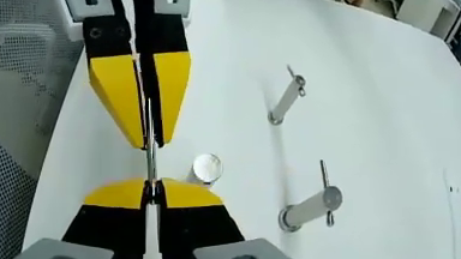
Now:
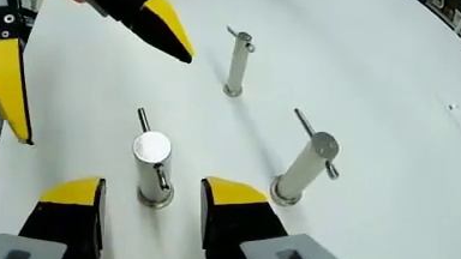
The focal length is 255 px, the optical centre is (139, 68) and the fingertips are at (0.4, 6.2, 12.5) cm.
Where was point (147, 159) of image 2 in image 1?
[202, 179]
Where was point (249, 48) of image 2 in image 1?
[300, 92]
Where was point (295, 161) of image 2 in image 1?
[306, 200]
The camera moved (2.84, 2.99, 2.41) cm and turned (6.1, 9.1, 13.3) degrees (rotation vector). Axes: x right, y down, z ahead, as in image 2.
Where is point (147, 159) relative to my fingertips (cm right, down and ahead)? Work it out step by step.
Match in image 1: (202, 179)
Lens distortion: too large to triangulate
Depth by eye: about 11.9 cm
Right of the camera: about 0.4 cm
Down from the camera: about 4.4 cm
Offset = (right, down, depth) - fingertips = (0.4, 4.4, 11.9) - (0.4, 6.2, 12.5) = (0.0, -1.8, -0.6) cm
Is that point where the fingertips would close? maybe
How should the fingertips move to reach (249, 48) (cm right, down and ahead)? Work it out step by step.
Match in image 1: (300, 92)
Lens distortion: large, but it mostly cancels out here
Without the rotation = (300, 92) rotated by (-6.1, -9.1, -13.3) degrees = (253, 86)
Parallax in y = 86 - 48 = 38 px
Pixels from centre = 86 - 68 = 18 px
Depth = (focal length * move down - pixels from centre * move ahead) / parallax = (255 * 2.99 - 18 * 2.41) / 38 = (762.45 - 43.38) / 38 = 719.07 / 38 = 18.9 cm
Right of the camera: about 8.7 cm
Down from the camera: about -1.6 cm
Offset = (right, down, depth) - fingertips = (8.7, -1.6, 18.9) - (0.4, 6.2, 12.5) = (8.3, -7.8, 6.4) cm
Is that point where the fingertips would close? no
